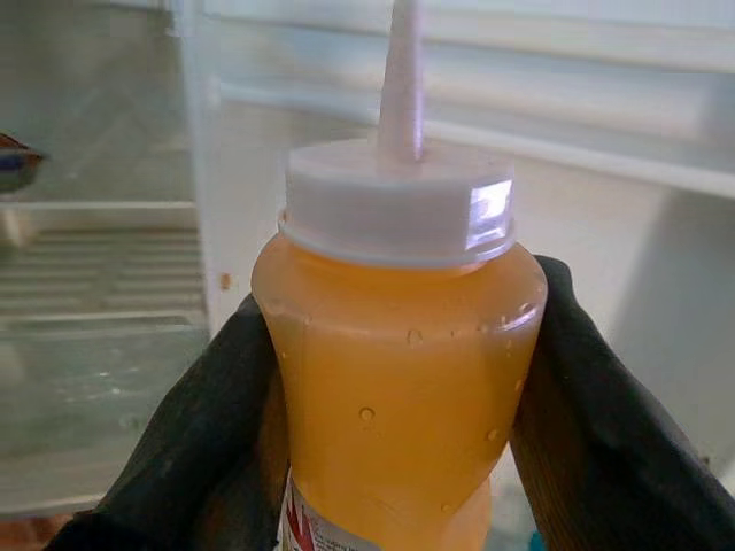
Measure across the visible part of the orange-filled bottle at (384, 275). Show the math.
Real size ≈ 4.4 cm
Opposite edges: (253, 275), (542, 275)
Apparent size = 542 - 253 = 289 px
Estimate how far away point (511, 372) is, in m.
0.067
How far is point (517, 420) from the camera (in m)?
0.080
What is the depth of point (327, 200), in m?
0.061
